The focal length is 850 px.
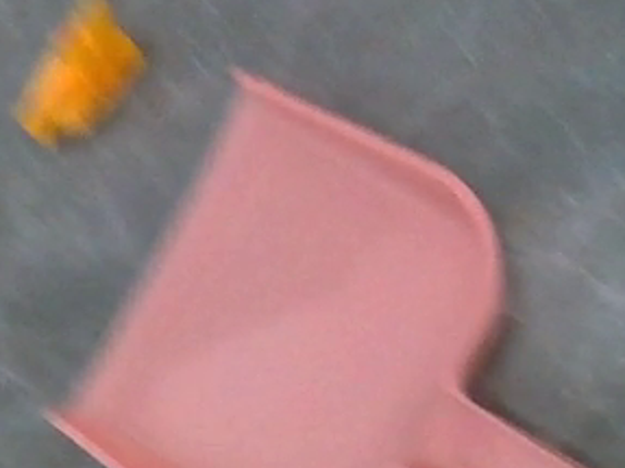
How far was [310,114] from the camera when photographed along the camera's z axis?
0.972 ft

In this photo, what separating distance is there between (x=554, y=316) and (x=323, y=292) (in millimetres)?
76

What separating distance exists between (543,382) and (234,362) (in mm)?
104

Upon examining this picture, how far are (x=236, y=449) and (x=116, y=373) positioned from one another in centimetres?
5.6

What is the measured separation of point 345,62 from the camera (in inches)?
12.06

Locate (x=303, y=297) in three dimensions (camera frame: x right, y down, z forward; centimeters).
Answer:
(-0.3, 2.2, 29.1)

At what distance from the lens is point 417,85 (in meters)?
0.295

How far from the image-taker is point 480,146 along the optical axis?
0.283 metres

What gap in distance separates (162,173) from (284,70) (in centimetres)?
5.9

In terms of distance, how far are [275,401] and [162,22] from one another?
0.508 ft

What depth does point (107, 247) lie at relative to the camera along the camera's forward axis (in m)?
0.325

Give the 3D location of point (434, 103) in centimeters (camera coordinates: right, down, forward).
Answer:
(4.1, -4.3, 29.1)

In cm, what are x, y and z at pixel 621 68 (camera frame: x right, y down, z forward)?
(9.6, -5.1, 27.2)

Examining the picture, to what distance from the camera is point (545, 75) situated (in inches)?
11.04

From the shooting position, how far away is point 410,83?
296mm

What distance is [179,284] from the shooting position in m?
0.309

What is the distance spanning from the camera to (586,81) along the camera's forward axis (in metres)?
0.275

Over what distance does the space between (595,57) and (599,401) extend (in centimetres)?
10.8
